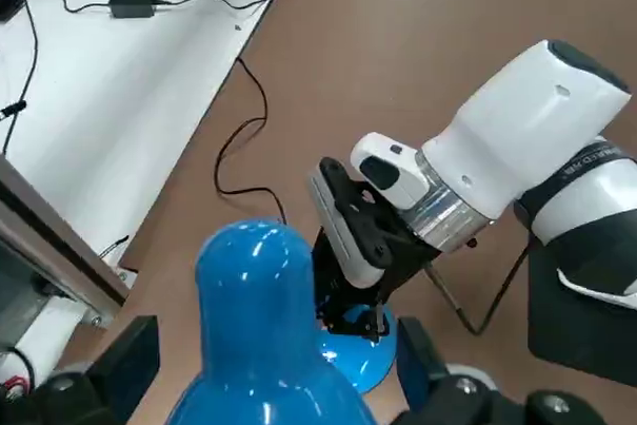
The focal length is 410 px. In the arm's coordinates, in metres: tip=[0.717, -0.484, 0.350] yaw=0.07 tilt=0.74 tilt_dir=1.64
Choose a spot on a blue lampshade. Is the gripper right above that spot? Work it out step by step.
Blue lampshade: pixel (263, 353)
Spot straight below the gripper: (280, 322)
Error right in the picture ≈ -0.005 m
Error up in the picture ≈ -0.015 m
Picture right, in the arm's axes = (cos(yaw), sin(yaw)) = (cos(0.07), sin(0.07)) = (0.998, 0.070)
Picture up, in the arm's axes = (-sin(yaw), cos(yaw)) = (-0.070, 0.998)
Move = error right × picture right + error up × picture up = -0.005 × (0.998, 0.070) + (-0.015) × (-0.070, 0.998) = (-0.004, -0.015) m
New position = tip + move = (0.717, -0.484) + (-0.004, -0.015) = (0.713, -0.499) m
Length of the move = √((-0.004)² + (-0.015)²) = 0.016 m
Lined up (within 0.02 m)? 0.016 < 0.02, so yes
